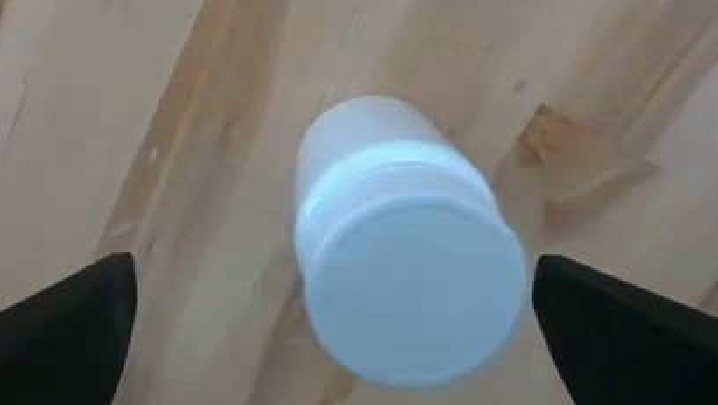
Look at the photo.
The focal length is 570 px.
Q1. whats closer to the camera the surface at (9,41) or the bottle at (403,239)
A1. The bottle at (403,239).

Q2. At what distance from the camera does the surface at (183,398) appear in cm?
A2. 18.9 cm.

Q3. Kindly provide the distance between the surface at (53,2) and the bottle at (403,239). Answer in cm.
A3. 11.3 cm.

Q4. In terms of distance from the camera, does the surface at (104,241) exceed the surface at (643,344)? Return a boolean.
A4. True

